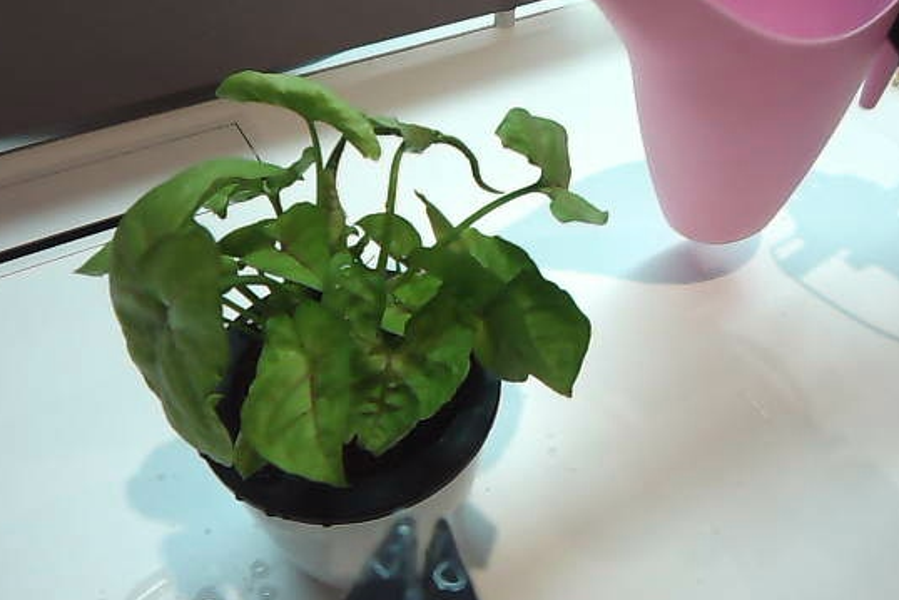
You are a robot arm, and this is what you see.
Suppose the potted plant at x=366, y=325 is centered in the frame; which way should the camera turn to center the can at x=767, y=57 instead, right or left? right
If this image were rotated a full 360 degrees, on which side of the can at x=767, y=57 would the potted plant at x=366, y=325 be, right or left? left
